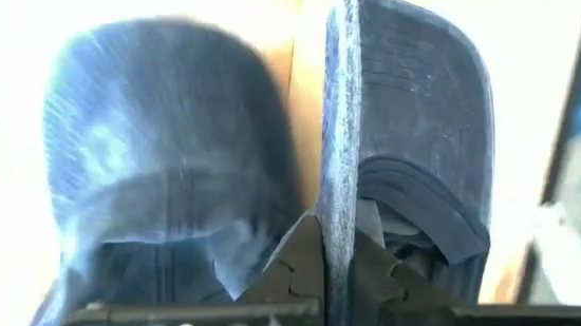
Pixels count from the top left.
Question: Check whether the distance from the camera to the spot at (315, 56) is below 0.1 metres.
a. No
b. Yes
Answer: a

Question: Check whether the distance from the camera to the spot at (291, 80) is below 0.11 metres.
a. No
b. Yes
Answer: a

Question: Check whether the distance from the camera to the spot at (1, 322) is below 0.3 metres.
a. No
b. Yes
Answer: b

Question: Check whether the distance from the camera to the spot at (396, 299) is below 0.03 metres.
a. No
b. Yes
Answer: a

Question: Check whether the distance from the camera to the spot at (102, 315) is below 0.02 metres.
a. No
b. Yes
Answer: a

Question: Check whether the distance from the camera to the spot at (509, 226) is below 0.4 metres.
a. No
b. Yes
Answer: b

